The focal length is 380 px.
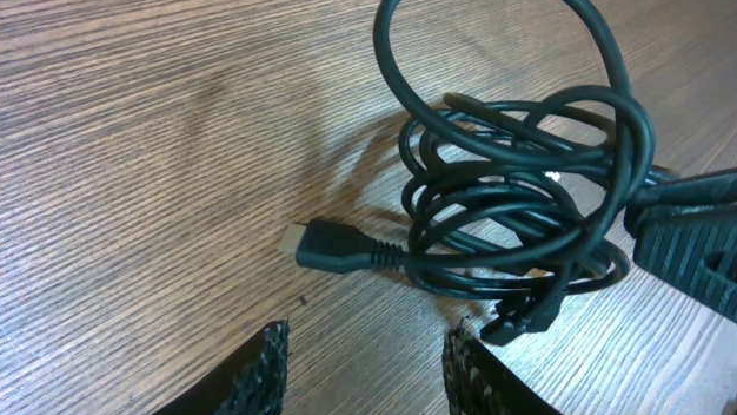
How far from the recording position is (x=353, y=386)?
179 mm

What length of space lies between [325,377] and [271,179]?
0.092m

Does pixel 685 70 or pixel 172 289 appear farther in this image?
pixel 685 70

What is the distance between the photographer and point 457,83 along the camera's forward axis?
230 millimetres

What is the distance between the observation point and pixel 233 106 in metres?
0.164

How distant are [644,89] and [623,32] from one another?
0.055 m

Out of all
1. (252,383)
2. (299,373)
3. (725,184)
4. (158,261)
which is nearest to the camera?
(252,383)

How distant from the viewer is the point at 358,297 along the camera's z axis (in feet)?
0.605

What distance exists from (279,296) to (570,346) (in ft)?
0.686

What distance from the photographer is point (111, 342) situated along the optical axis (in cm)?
13.5

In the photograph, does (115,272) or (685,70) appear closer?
(115,272)

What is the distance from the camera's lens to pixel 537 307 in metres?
0.169

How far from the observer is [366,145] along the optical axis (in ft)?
0.639

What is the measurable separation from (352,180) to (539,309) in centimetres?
10.5

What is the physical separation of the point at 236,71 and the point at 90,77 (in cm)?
5.3

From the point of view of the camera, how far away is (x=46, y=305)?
0.419 feet

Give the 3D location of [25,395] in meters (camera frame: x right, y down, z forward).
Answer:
(-0.111, 0.061, 0.123)

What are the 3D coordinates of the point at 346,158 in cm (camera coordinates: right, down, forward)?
(-1.1, -2.4, 18.8)

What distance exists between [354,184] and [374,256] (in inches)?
1.55

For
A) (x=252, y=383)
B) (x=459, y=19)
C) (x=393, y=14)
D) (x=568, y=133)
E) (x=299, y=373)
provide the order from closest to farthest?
(x=252, y=383) → (x=299, y=373) → (x=393, y=14) → (x=459, y=19) → (x=568, y=133)

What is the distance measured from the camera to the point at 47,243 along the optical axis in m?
0.129

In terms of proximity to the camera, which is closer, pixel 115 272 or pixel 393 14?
pixel 115 272

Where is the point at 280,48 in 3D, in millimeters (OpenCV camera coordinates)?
(-41, -74, 177)
